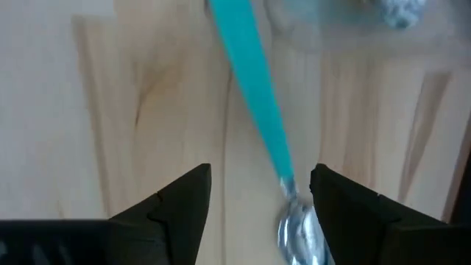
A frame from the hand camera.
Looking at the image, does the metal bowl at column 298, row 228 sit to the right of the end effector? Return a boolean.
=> True
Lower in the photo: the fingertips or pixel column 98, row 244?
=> Pixel column 98, row 244
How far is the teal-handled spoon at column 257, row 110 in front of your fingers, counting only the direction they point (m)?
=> 0.041 m
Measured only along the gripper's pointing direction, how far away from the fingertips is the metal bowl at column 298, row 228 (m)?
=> 0.026 m
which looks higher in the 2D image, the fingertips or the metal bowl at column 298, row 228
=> The fingertips
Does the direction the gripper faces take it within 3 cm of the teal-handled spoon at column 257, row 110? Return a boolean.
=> True
